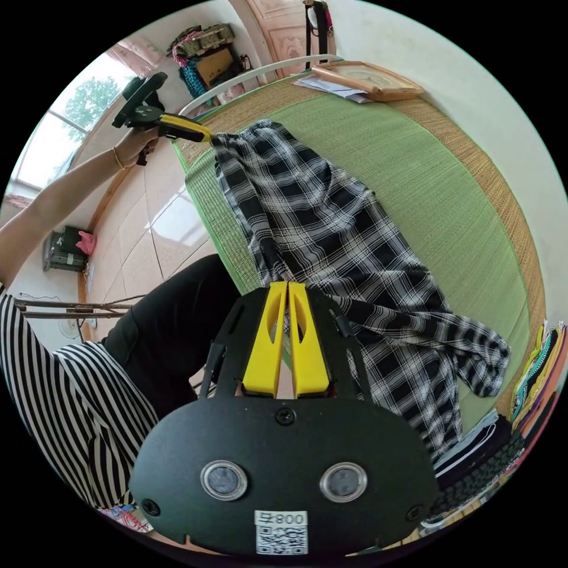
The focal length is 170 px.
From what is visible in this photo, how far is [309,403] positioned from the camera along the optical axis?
0.156ft

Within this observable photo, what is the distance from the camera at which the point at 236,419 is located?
0.042 metres

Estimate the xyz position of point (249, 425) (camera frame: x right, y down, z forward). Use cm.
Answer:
(-1.2, 4.2, 4.1)

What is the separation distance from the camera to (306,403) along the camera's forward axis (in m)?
0.048

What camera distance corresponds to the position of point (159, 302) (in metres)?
0.290

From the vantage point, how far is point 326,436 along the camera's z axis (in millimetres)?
38

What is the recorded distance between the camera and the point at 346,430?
39 mm

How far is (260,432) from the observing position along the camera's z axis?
3.9cm

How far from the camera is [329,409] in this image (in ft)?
0.150

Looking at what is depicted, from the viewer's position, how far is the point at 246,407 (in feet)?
0.150

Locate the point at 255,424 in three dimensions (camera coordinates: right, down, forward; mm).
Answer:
(-10, 42, 41)
